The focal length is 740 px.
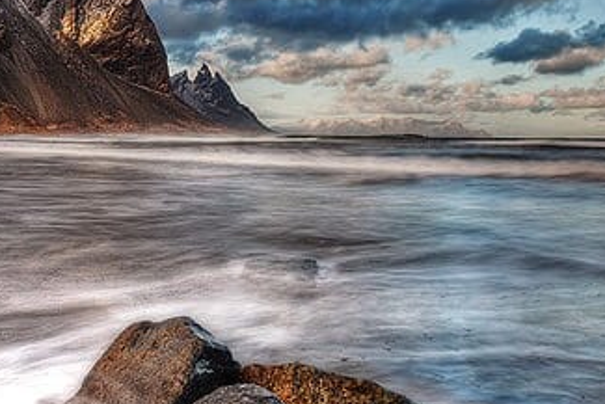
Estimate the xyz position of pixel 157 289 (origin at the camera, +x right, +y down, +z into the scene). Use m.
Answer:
(-2.06, 1.24, 10.33)

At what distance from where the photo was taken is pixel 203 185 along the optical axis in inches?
1212

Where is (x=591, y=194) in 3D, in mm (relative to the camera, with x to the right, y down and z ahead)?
(10803, -227, 29423)

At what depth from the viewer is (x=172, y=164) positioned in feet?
153

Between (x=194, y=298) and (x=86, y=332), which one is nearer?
(x=86, y=332)

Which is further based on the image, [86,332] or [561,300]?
[561,300]

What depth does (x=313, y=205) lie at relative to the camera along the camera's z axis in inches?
929

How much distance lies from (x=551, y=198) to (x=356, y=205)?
8.09 metres

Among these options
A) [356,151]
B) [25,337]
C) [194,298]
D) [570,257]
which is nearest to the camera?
[25,337]

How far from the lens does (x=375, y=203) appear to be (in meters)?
24.3

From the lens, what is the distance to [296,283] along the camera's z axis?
10697 mm

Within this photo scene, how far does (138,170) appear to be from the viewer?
3946cm

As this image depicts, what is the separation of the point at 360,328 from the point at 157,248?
659 cm

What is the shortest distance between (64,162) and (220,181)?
55.5 feet

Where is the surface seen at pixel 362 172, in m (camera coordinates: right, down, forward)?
(3.25, -1.63, 42.40)

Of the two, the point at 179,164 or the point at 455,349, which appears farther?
the point at 179,164

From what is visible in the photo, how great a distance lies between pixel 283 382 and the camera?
454 centimetres

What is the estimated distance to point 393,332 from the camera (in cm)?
837

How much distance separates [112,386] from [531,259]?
409 inches

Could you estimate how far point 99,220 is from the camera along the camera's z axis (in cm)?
1790

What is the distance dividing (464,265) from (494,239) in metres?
3.49

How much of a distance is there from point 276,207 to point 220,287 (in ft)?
40.1

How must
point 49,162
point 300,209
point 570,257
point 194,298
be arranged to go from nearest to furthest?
point 194,298
point 570,257
point 300,209
point 49,162
